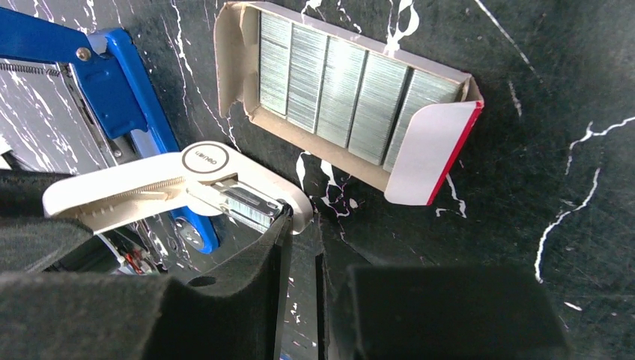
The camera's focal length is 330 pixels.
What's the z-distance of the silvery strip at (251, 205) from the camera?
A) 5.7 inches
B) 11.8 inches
A
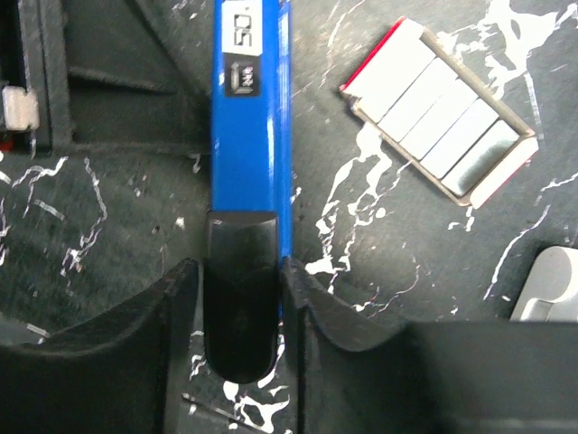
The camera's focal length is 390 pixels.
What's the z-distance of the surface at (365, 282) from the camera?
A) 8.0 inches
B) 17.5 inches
A
